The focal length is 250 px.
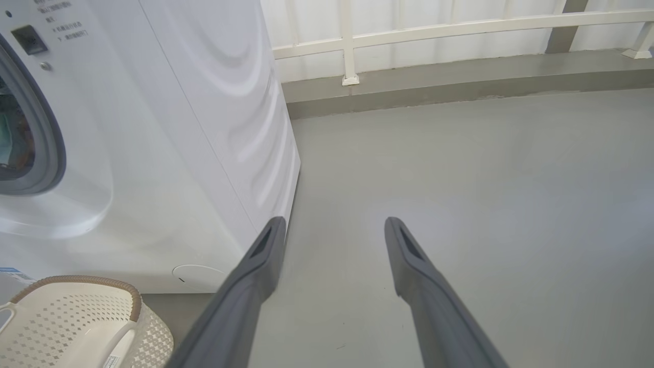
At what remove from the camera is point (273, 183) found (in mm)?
493

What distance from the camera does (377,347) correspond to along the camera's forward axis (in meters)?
0.370

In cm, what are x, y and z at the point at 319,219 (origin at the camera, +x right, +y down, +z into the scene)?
(-1.5, 8.6, 58.4)

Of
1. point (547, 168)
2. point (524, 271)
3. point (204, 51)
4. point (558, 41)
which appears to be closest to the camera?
point (204, 51)

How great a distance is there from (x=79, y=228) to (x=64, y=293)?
0.184 m

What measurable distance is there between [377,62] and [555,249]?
0.866 m

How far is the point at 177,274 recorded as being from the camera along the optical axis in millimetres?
417

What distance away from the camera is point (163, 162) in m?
0.255

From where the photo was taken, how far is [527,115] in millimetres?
760

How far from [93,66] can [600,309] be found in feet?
2.224

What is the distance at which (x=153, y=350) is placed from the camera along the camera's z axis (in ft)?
1.163

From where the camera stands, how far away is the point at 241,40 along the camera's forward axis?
0.385 m

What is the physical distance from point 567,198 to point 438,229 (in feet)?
0.955

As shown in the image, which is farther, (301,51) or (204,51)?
(301,51)

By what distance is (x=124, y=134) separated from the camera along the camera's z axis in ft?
0.764

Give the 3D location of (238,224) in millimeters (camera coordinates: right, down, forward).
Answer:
(-122, 59, 348)

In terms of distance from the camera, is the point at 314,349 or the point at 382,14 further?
the point at 382,14
